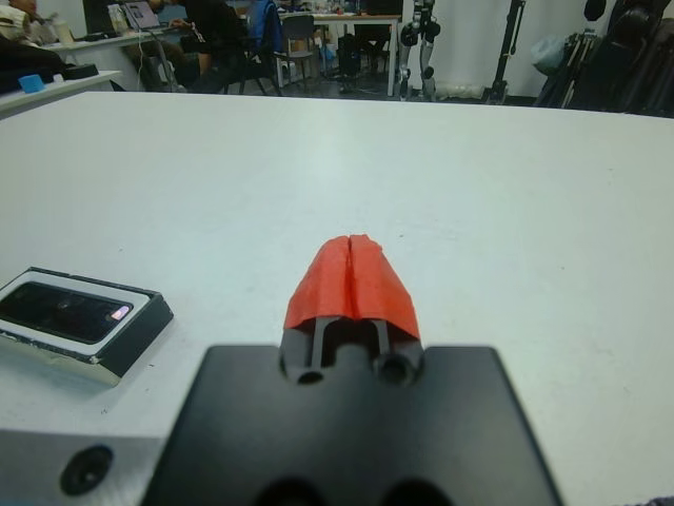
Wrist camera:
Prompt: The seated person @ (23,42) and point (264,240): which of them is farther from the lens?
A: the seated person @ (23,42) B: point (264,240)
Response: A

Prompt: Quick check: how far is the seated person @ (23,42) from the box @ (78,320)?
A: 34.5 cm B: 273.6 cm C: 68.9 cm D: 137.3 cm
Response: D

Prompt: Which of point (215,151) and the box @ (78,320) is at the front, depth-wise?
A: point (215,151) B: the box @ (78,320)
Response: B

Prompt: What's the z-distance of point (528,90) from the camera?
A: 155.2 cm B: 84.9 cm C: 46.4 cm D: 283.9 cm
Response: D

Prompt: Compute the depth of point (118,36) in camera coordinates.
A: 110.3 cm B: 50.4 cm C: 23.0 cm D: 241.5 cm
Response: D

